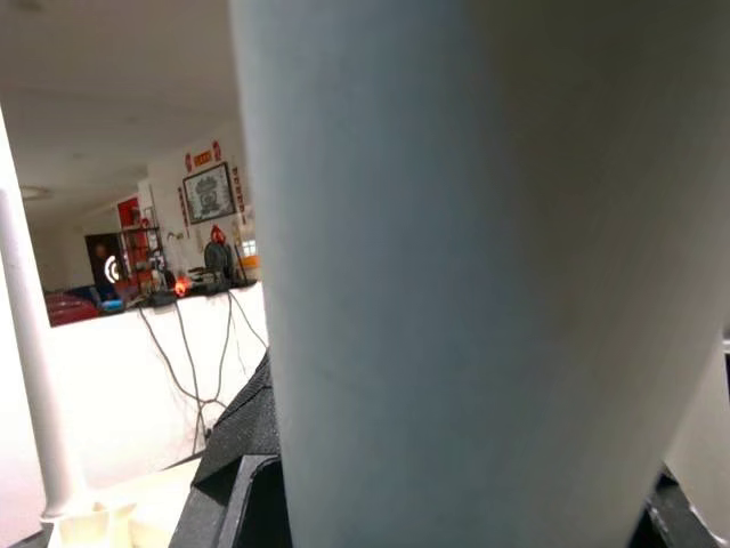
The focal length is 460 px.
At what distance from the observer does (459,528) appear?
60mm

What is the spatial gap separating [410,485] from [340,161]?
0.136 feet

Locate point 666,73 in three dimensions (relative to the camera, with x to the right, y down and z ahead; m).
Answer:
(0.029, -0.019, 0.043)

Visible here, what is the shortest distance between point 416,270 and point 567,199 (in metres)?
0.017

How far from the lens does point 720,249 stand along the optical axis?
0.174 ft

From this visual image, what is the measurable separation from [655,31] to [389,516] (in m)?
0.063

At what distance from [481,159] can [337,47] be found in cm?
1.9

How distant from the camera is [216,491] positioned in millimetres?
64

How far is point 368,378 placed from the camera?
0.182 feet

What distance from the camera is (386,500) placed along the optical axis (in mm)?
61

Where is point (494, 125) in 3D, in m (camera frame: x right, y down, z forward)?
(0.012, -0.014, 0.044)

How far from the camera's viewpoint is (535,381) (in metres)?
0.052

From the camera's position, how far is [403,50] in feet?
0.145

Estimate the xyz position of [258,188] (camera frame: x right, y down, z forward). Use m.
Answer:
(-0.014, -0.011, 0.060)

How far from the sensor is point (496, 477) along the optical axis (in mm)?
57

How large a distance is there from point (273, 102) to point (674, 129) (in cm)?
4.2

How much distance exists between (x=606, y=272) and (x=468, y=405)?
0.070ft

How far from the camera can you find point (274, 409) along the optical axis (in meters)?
0.071
